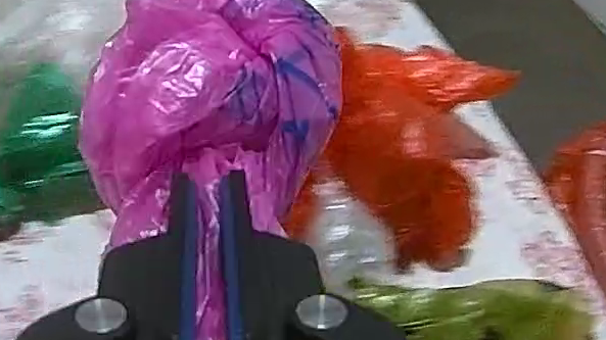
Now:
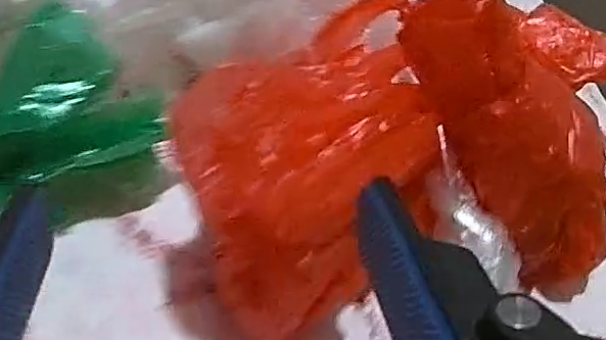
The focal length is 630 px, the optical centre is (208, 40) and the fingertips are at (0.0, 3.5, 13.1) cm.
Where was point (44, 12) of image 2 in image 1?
[37, 70]
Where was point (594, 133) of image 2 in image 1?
[471, 142]
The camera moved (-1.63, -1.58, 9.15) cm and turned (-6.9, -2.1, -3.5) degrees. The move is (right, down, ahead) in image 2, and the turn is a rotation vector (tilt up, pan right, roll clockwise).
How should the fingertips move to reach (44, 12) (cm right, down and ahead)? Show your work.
Match in image 1: (37, 70)
Lens distortion: small
Without the rotation = (37, 70) rotated by (6.9, 2.1, 3.5) degrees = (62, -16)
Shift in y = -16 - 12 = -28 px
Pixels from centre = -16 - 40 = -56 px
Depth = (focal length · move down - pixels from centre · move ahead) / shift = (630 · (-1.58) - (-56) · 9.15) / (-28) = (-995.4 - (-512.4)) / (-28) = -483 / (-28) = 17.2 cm
Right of the camera = (x - centre x) · depth / focal length = (44 - 208) · 17.2 / 630 = -4.5 cm
Down from the camera = (y - centre y) · depth / focal length = (12 - 40) · 17.2 / 630 = -0.8 cm
Offset = (right, down, depth) - fingertips = (-4.5, -0.8, 17.2) - (0.0, 3.5, 13.1) = (-4.5, -4.3, 4.1) cm
If I closed now, would that point be between the fingertips? no
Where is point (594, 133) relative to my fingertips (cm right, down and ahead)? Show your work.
Match in image 1: (471, 142)
Lens distortion: too large to triangulate
Depth ≈ 18.1 cm
Right of the camera ≈ 12.9 cm
Down from the camera ≈ 3.1 cm
Offset = (right, down, depth) - fingertips = (12.9, 3.1, 18.1) - (0.0, 3.5, 13.1) = (12.9, -0.4, 5.0) cm
If I closed now, would that point be between the fingertips? no
